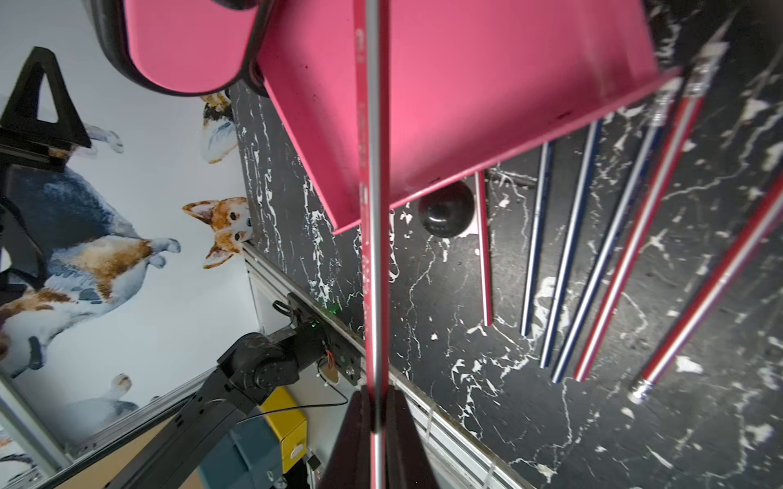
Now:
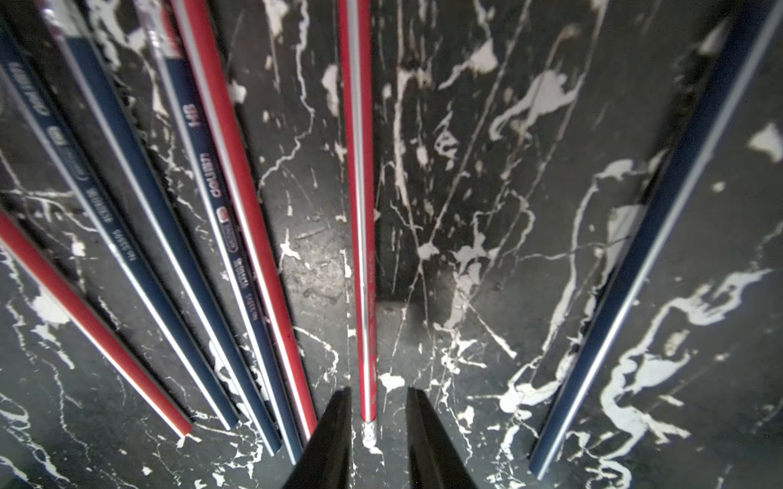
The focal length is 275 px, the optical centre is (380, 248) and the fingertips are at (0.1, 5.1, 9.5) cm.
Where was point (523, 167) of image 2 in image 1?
out of view
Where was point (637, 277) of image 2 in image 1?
out of view
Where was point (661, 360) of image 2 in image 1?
out of view
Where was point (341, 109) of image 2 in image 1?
[775, 168]
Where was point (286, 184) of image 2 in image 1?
[686, 202]
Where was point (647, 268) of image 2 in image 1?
out of view
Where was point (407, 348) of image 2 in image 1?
[723, 346]
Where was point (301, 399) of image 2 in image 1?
[595, 343]
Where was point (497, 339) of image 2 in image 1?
out of view
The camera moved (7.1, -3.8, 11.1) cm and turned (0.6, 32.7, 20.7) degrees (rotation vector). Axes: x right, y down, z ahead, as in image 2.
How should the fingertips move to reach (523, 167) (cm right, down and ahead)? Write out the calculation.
Same point in image 1: out of view, so can't triangulate
Estimated depth: about 7.9 cm
Right of the camera = (x - centre x) * depth / focal length = (523 - 380) * 7.9 / 275 = 4.1 cm
Down from the camera = (y - centre y) * depth / focal length = (167 - 248) * 7.9 / 275 = -2.3 cm
From the fingertips = (right, down, depth) - fingertips = (4.1, -2.3, 7.9) - (0.1, 5.1, 9.5) = (4.0, -7.4, -1.6) cm
Would closing now pinch that exact spot? no
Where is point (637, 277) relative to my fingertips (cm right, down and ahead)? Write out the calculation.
Same point in image 1: out of view, so can't triangulate
Estimated depth: about 8.3 cm
Right of the camera = (x - centre x) * depth / focal length = (637 - 380) * 8.3 / 275 = 7.8 cm
Down from the camera = (y - centre y) * depth / focal length = (277 - 248) * 8.3 / 275 = 0.9 cm
From the fingertips = (right, down, depth) - fingertips = (7.8, 0.9, 8.3) - (0.1, 5.1, 9.5) = (7.7, -4.2, -1.2) cm
Would closing now pinch that exact spot? no
